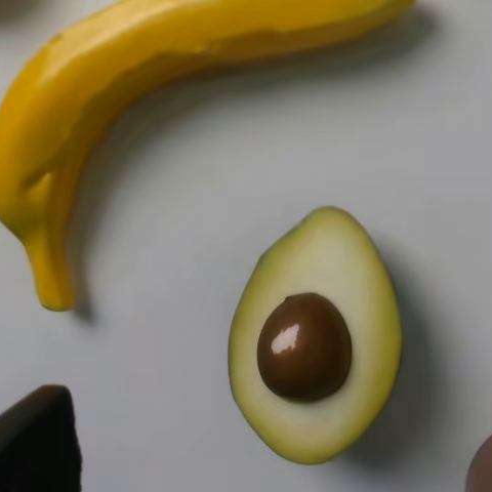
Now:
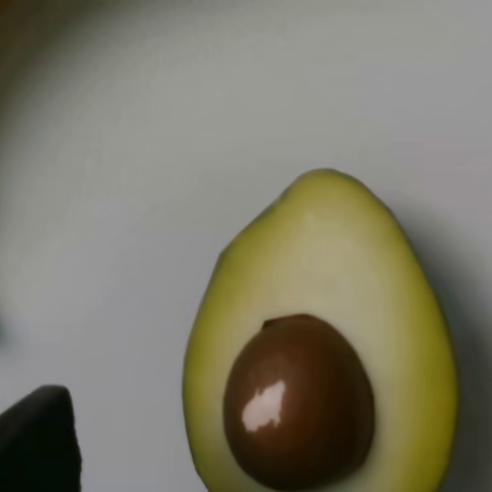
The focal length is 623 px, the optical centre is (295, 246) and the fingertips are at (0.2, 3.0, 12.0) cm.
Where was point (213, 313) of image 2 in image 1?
[253, 290]
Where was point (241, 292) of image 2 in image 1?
[271, 277]
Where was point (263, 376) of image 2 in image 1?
[286, 322]
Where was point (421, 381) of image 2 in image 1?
[383, 332]
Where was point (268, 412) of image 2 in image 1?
[288, 342]
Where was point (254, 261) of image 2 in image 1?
[281, 258]
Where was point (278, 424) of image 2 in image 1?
[294, 348]
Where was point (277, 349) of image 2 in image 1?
[295, 308]
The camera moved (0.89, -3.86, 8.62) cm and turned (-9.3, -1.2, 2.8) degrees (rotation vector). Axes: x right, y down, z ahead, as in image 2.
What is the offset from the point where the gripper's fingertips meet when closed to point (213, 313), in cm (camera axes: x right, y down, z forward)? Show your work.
Match in image 1: (253, 290)
Lens distortion: small
With the camera's turn undone = (253, 290) rotated by (9.3, 1.2, -2.8) degrees = (266, 190)
Disparity in y = 190 - 313 = -123 px
Pixels from centre = 190 - 246 = -56 px
Depth = (focal length · move down - pixels from centre · move ahead) / disparity = (623 · (-3.86) - (-56) · 8.62) / (-123) = (-2404.78 - (-482.72)) / (-123) = -1922.06 / (-123) = 15.6 cm
Right of the camera = (x - centre x) · depth / focal length = (213 - 295) · 15.6 / 623 = -2.1 cm
Down from the camera = (y - centre y) · depth / focal length = (313 - 246) · 15.6 / 623 = 1.7 cm
From the fingertips = (right, down, depth) - fingertips = (-2.1, 1.7, 15.6) - (0.2, 3.0, 12.0) = (-2.3, -1.3, 3.6) cm
Between the fingers? no
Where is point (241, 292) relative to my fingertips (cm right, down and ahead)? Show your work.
Match in image 1: (271, 277)
Lens distortion: small
With the camera's turn undone = (271, 277) rotated by (9.3, 1.2, -2.8) degrees = (283, 176)
Disparity in y = 176 - 292 = -116 px
Pixels from centre = 176 - 246 = -70 px
Depth = (focal length · move down - pixels from centre · move ahead) / disparity = (623 · (-3.86) - (-70) · 8.62) / (-116) = (-2404.78 - (-603.4)) / (-116) = -1801.38 / (-116) = 15.5 cm
Right of the camera = (x - centre x) · depth / focal length = (241 - 295) · 15.5 / 623 = -1.3 cm
Down from the camera = (y - centre y) · depth / focal length = (292 - 246) · 15.5 / 623 = 1.1 cm
From the fingertips = (right, down, depth) - fingertips = (-1.3, 1.1, 15.5) - (0.2, 3.0, 12.0) = (-1.5, -1.9, 3.5) cm
Between the fingers? no
